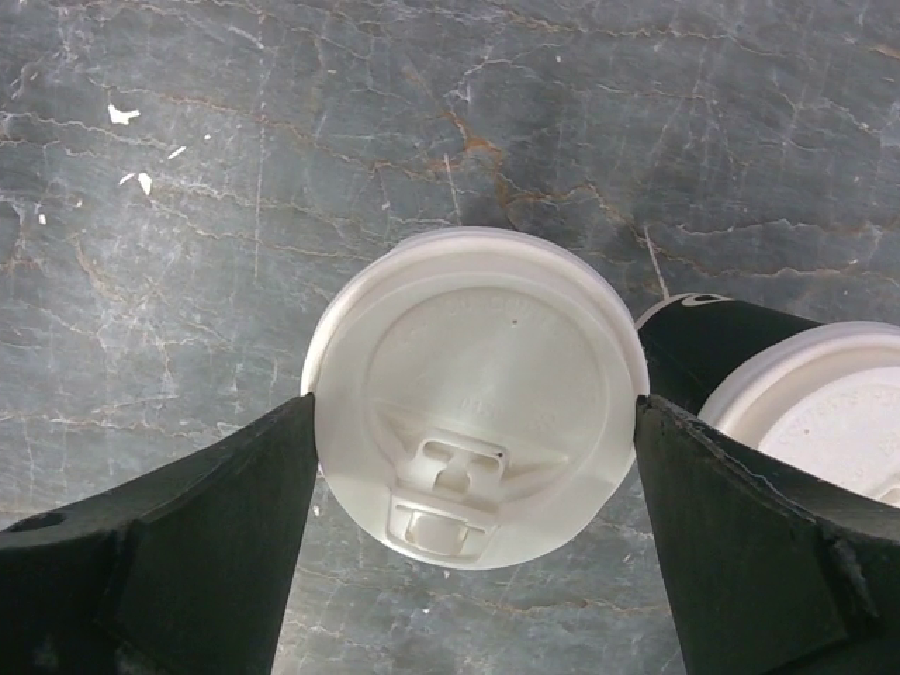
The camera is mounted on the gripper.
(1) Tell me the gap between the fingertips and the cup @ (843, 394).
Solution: roughly 97 mm
